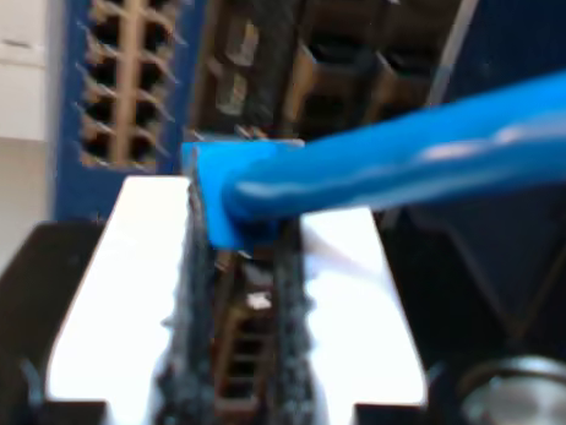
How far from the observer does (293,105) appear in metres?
0.259

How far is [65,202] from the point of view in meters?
0.275

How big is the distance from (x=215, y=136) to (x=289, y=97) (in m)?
0.030

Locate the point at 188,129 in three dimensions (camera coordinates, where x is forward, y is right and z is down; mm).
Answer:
(262, -33, -29)

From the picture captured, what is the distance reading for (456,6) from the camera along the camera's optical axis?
9.97 inches

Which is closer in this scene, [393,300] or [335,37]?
[393,300]

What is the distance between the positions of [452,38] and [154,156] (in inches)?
4.45

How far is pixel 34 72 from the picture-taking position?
121.91 inches

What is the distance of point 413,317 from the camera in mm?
78

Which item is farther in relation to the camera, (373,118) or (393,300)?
(373,118)

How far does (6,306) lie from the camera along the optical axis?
0.078m

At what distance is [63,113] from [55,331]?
194 millimetres

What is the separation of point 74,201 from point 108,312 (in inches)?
8.15

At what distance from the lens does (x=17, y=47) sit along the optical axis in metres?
3.036

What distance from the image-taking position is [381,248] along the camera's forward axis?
0.299 feet

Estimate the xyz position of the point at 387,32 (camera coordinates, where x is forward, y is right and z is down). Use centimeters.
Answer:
(25.3, 3.5, -6.1)

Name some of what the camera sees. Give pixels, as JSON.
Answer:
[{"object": "cable", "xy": [437, 158]}]

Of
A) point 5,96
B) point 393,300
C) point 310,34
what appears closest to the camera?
point 393,300
